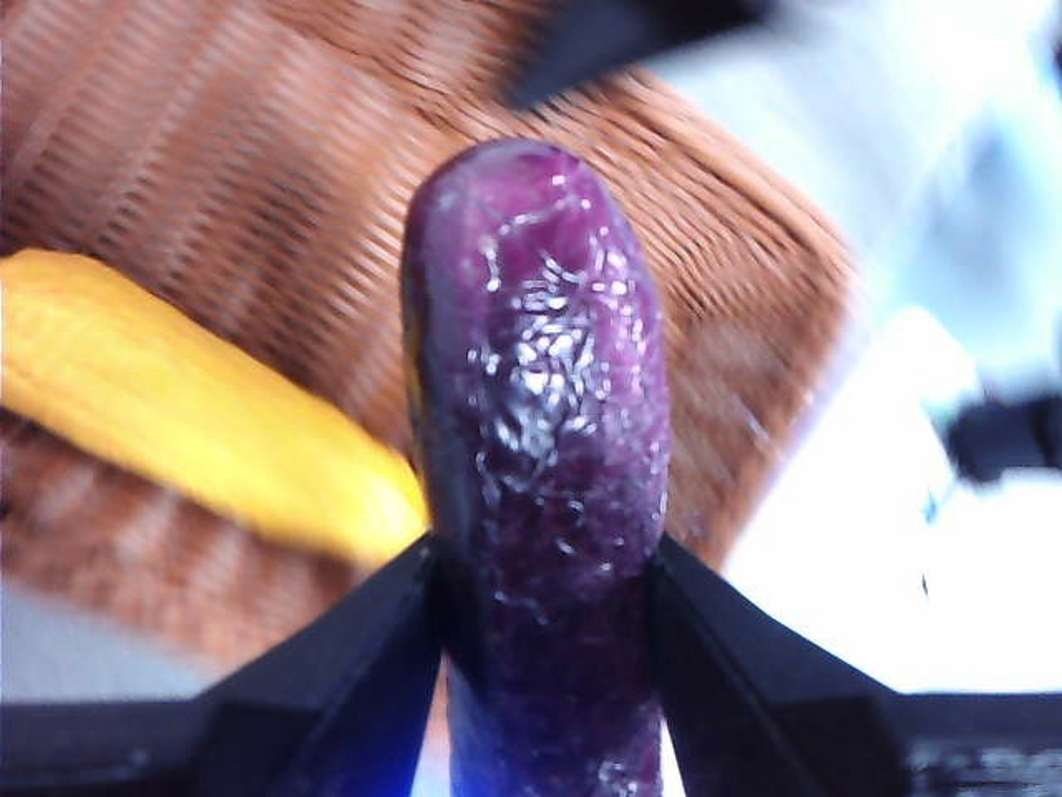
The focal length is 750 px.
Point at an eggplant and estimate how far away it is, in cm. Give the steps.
Position in the image: (541, 450)
Endpoints: (425, 481), (668, 460)
Size in the image = √((668 − 425)² + (481 − 460)²) = 244 px
Real size ≈ 3.3 cm
Depth = focal length × real size ÷ size in the image = 750 × 3.3 ÷ 244 = 10.1 cm
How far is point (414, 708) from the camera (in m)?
0.093
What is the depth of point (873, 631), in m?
0.420
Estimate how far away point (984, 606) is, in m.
0.455
